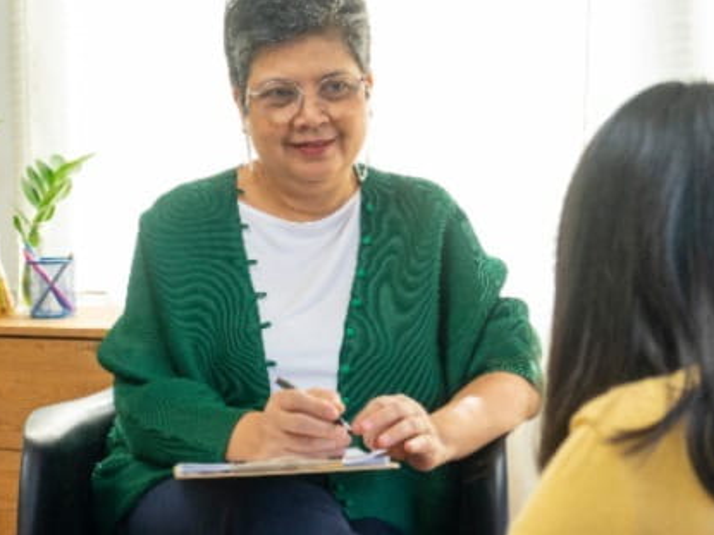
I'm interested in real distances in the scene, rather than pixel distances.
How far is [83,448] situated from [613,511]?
110 centimetres

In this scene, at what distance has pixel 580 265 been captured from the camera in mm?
1208

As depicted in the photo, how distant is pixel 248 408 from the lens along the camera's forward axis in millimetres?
2051

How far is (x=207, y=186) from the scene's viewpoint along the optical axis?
2.16m

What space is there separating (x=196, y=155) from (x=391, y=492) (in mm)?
1078

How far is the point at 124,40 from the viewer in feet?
9.75

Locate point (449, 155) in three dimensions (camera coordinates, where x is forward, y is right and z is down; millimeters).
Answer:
(2710, 147, -176)

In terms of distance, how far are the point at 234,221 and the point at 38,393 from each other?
750 mm

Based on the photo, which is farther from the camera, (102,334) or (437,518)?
(102,334)

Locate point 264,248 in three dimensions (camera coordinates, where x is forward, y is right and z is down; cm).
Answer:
(212, -11, -2)

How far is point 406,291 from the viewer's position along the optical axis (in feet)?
6.84

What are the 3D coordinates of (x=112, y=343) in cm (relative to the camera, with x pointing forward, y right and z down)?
(207, -30, 9)

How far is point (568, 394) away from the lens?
1.23m

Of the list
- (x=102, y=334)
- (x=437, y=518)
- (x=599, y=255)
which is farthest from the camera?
(x=102, y=334)

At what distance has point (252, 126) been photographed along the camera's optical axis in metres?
2.12

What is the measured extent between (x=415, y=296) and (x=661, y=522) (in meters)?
1.02

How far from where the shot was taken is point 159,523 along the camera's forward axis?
192 centimetres

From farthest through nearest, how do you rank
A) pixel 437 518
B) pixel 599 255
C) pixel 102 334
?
pixel 102 334, pixel 437 518, pixel 599 255

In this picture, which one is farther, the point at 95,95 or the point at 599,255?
the point at 95,95

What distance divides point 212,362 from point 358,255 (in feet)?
0.73

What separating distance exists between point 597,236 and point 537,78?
149 cm

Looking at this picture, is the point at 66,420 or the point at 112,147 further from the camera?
the point at 112,147

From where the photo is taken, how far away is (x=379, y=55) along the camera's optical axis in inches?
108
